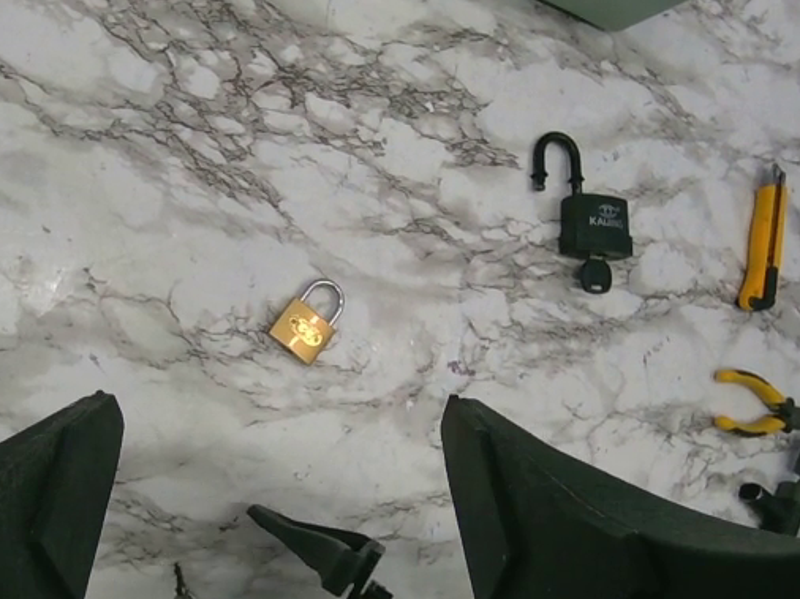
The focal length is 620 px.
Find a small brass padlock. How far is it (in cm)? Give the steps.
Pixel: (301, 329)
Edges: (293, 302), (333, 333)
Size in the image = sqrt((333 - 293)^2 + (333 - 302)^2) = 51 px
Real size: about 3.5 cm
Distance from the camera = focal length * real size / size in the image = 620 * 3.5 / 51 = 42.5 cm
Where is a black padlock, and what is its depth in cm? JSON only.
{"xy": [593, 218], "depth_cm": 48.7}
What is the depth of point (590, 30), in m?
0.53
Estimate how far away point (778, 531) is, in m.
0.56
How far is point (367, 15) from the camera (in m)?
0.45
